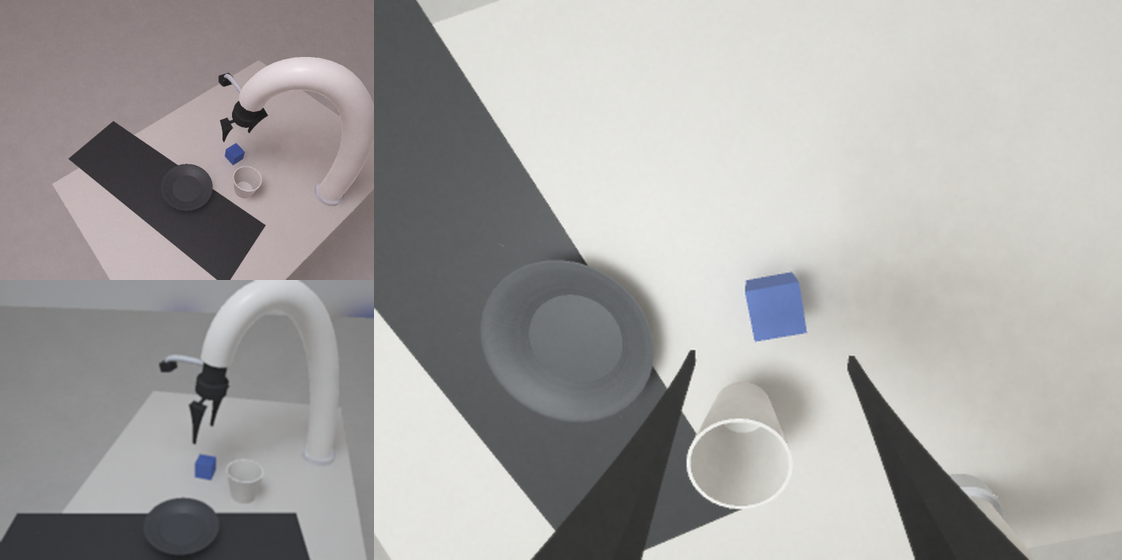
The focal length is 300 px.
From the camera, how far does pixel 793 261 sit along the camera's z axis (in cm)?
30.6

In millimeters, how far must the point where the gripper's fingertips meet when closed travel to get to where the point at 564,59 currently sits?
315

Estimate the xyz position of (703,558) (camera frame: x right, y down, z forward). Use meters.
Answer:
(-0.057, 0.354, 0.386)

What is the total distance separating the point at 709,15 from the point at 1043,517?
25.71 inches

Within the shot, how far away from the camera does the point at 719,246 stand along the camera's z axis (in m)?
0.30

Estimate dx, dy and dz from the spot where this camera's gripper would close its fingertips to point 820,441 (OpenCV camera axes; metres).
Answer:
(0.069, 0.138, 0.167)

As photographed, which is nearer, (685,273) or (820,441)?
(685,273)

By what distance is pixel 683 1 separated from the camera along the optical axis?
0.26 m

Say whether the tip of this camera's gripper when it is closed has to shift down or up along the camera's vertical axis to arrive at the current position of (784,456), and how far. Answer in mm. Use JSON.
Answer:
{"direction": "down", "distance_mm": 111}

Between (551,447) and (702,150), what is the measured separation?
37.4 centimetres

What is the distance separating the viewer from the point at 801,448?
13.80 inches

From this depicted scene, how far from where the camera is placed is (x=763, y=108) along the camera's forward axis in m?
0.28

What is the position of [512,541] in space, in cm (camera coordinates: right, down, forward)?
(-29.9, 33.2, 38.5)

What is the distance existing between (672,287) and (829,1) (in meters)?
0.29

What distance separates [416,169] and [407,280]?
114 mm

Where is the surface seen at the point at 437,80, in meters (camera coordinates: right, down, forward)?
(-0.281, -0.181, 0.275)

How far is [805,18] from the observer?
0.26 metres

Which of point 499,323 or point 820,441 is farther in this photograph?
point 820,441

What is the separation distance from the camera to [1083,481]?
13.95 inches

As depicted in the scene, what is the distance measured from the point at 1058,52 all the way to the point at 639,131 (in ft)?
1.23

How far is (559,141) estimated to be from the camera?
285 mm

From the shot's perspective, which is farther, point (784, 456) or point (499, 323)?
point (499, 323)

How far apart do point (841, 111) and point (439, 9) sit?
132.3 centimetres

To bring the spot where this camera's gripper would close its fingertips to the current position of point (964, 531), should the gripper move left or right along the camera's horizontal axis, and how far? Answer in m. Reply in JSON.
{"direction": "right", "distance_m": 0.049}

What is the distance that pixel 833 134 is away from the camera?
28.0 cm
